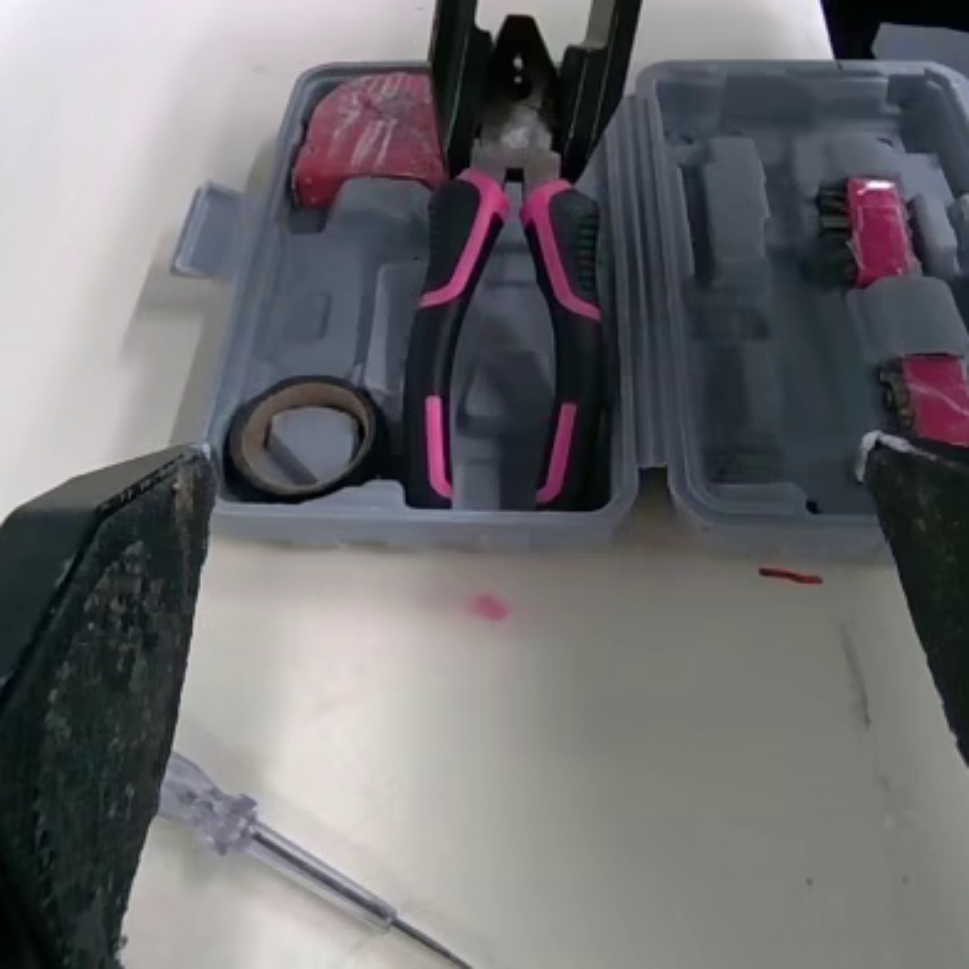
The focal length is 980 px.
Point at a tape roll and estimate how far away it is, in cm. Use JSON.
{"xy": [248, 438], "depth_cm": 26.5}
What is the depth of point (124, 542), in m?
0.077
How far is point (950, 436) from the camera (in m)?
0.248
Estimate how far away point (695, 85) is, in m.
0.353
